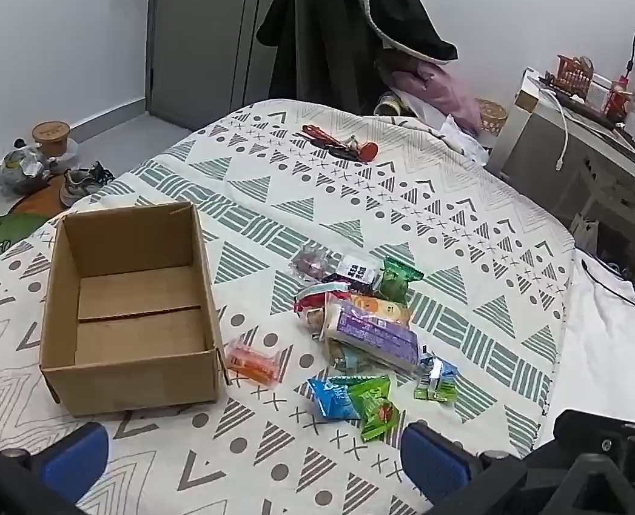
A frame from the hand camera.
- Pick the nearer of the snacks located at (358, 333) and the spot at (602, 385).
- The snacks located at (358, 333).
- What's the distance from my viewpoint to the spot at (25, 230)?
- About 110.6cm.
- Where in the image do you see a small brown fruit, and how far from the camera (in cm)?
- Small brown fruit not found.
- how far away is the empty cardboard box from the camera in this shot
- About 46.1cm.
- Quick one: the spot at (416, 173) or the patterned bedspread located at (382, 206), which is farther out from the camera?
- The spot at (416, 173).
